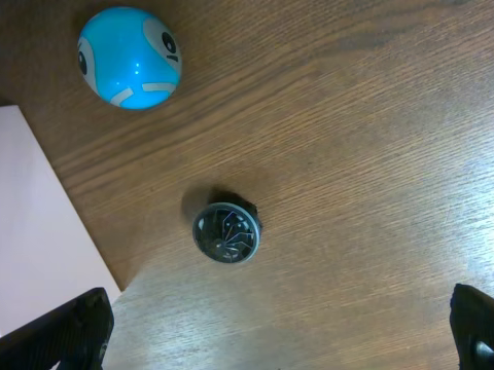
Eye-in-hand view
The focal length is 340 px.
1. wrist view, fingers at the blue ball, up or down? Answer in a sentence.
In the gripper's camera frame, the direction toward the blue ball is up.
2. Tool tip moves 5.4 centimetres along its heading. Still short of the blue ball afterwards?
Yep
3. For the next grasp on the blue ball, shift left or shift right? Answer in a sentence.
Measured against the claw, the blue ball lies left.
